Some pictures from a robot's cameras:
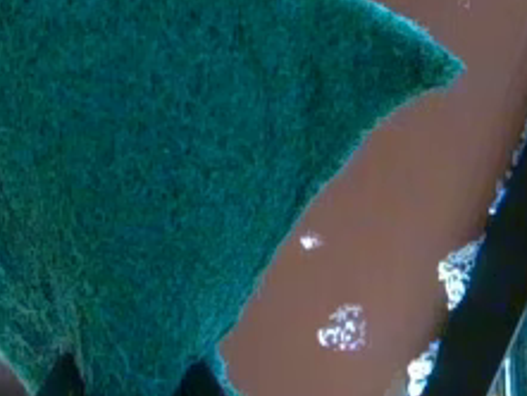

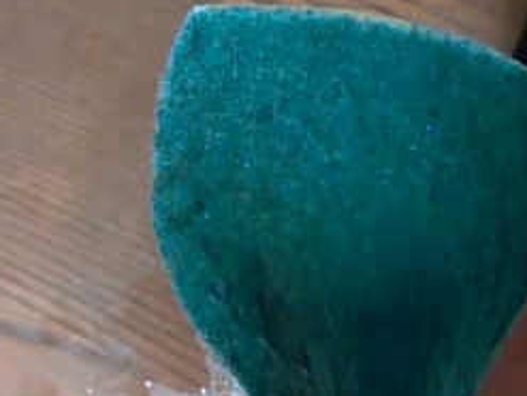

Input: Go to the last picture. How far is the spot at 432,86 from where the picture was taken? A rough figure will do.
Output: about 9 cm
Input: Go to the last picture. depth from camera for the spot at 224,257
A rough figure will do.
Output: about 10 cm
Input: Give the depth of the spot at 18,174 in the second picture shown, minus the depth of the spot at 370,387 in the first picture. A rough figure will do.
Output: 7 cm
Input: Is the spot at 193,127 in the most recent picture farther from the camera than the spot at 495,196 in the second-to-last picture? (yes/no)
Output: no
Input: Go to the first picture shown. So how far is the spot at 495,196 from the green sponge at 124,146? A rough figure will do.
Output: about 24 cm
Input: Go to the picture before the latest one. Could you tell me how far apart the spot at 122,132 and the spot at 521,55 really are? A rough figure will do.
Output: about 23 cm
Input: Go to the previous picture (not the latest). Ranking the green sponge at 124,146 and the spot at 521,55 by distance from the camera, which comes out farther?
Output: the spot at 521,55
